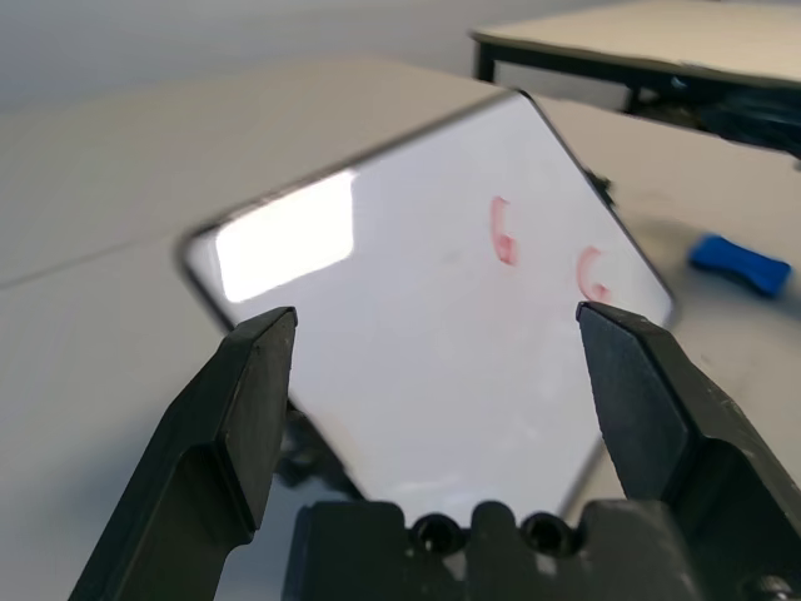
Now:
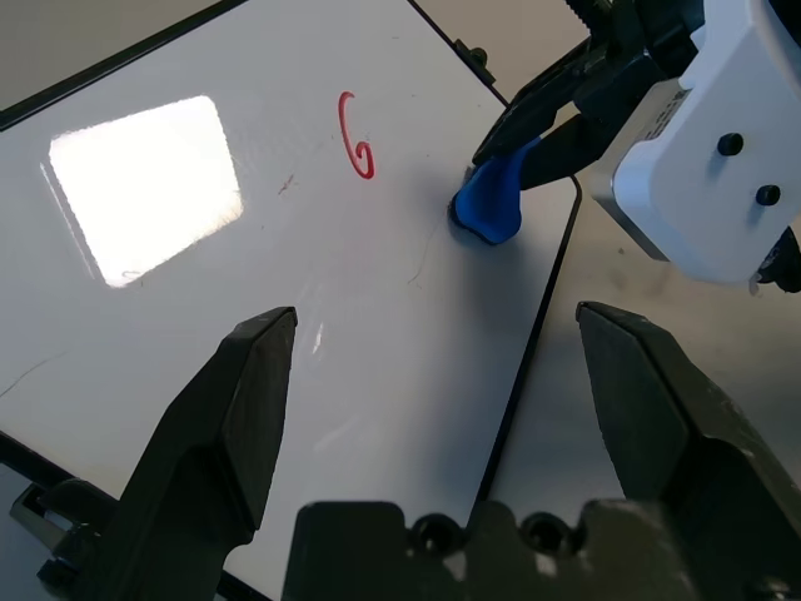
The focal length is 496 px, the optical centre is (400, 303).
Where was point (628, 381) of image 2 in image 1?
on the gripper
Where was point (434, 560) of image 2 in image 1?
on the gripper
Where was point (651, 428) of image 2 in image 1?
on the gripper
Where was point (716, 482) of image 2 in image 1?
on the gripper
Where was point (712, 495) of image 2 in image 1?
on the gripper
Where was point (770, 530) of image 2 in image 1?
on the gripper
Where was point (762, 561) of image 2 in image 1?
on the gripper
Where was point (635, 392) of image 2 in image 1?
on the gripper
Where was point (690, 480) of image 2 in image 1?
on the gripper
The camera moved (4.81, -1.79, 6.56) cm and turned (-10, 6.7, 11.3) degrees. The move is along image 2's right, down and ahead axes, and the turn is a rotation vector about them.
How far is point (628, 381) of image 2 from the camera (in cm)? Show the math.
Same point in image 1: it moves with the camera, so can't triangulate
Depth by eye ≈ 9.5 cm
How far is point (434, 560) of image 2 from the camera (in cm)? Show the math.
Same point in image 1: it moves with the camera, so can't triangulate
Depth by eye ≈ 5.7 cm
